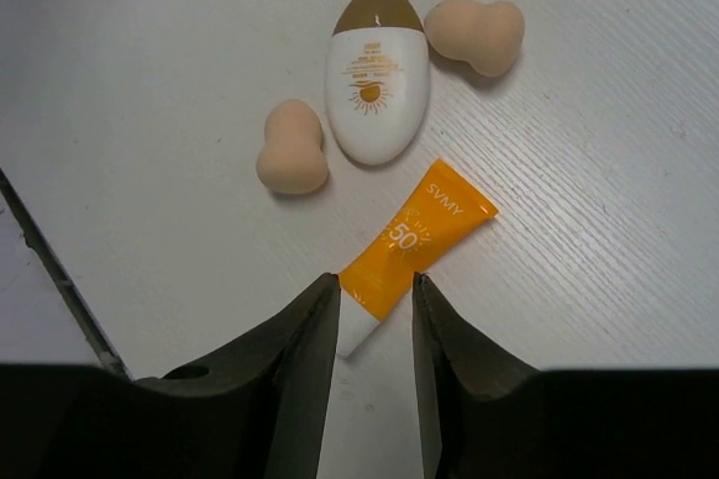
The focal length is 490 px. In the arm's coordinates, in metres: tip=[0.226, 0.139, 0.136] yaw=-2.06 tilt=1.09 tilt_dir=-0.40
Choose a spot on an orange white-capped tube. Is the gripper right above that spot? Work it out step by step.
Orange white-capped tube: at (414, 237)
Spot straight below the gripper: (423, 303)
Gap right in the picture ≈ -0.002 m
Gap up in the picture ≈ 0.033 m
Picture right, in the arm's axes = (cos(yaw), sin(yaw)) = (cos(-2.06), sin(-2.06)) = (-0.470, -0.883)
Picture up, in the arm's axes = (-sin(yaw), cos(yaw)) = (0.883, -0.470)
Move = gap right · picture right + gap up · picture up = -0.002 · (-0.470, -0.883) + 0.033 · (0.883, -0.470) = (0.030, -0.014) m
New position = tip + move = (0.226, 0.139) + (0.030, -0.014) = (0.256, 0.125) m
Length of the move = √(0.030² + (-0.014)²) = 0.033 m
Lined up (within 0.02 m)? 0.033 ≥ 0.02, so no
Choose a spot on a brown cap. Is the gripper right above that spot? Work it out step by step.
Brown cap: at (379, 12)
Spot straight below the gripper: (423, 303)
Gap right in the picture ≈ -0.022 m
Gap up in the picture ≈ 0.164 m
Picture right, in the arm's axes = (cos(yaw), sin(yaw)) = (cos(-2.06), sin(-2.06)) = (-0.470, -0.883)
Picture up, in the arm's axes = (-sin(yaw), cos(yaw)) = (0.883, -0.470)
Move = gap right · picture right + gap up · picture up = -0.022 · (-0.470, -0.883) + 0.164 · (0.883, -0.470) = (0.155, -0.058) m
New position = tip + move = (0.226, 0.139) + (0.155, -0.058) = (0.381, 0.081) m
Length of the move = √(0.155² + (-0.058)²) = 0.165 m
Lined up (within 0.02 m)? 0.165 ≥ 0.02, so no
